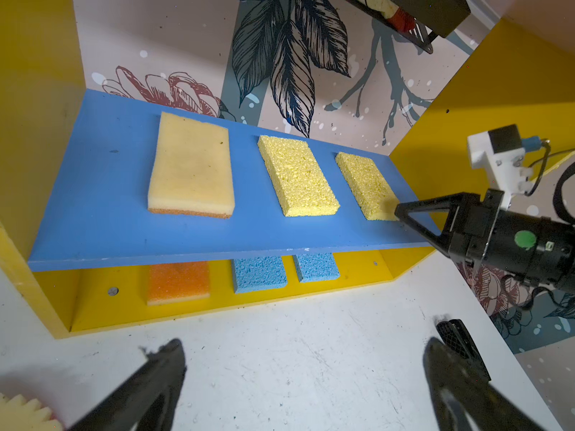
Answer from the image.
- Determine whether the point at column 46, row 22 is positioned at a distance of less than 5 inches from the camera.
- No
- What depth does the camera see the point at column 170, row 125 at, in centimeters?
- About 26.2 centimeters from the camera.
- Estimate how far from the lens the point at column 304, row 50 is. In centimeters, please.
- The point at column 304, row 50 sits about 45.8 centimeters away.
